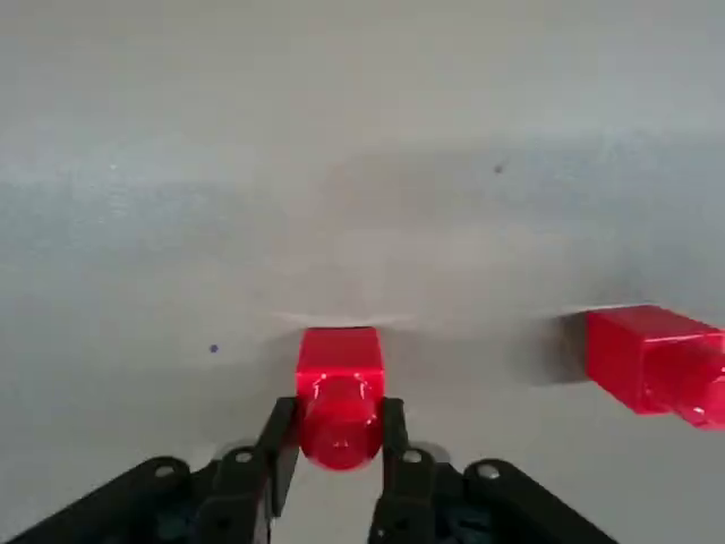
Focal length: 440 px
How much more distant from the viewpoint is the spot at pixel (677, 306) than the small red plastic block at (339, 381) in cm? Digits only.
3.8
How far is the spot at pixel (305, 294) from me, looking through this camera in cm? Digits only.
17.9
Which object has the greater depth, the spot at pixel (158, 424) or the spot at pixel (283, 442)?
spot at pixel (158, 424)
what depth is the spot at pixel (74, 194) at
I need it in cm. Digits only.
16.9
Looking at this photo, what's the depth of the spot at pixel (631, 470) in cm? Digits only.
19.7
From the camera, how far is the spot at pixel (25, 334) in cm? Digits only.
17.9
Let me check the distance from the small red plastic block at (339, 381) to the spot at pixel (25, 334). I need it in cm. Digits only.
13.5
